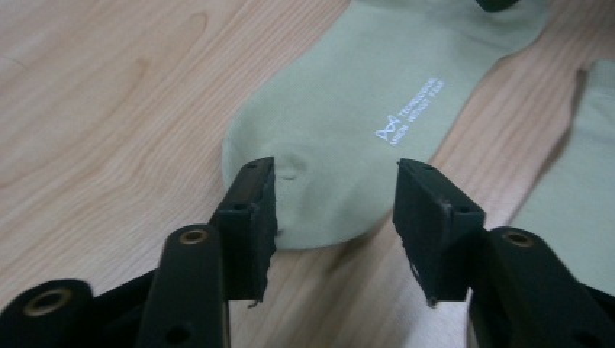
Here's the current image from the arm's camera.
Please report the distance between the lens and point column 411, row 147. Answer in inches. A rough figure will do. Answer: 5 inches
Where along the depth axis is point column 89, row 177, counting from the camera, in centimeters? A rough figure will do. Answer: 14 centimeters
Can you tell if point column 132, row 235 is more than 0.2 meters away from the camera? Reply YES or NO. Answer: NO
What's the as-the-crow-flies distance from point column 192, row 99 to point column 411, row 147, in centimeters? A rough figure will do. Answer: 10 centimeters
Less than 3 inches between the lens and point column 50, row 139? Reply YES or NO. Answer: NO
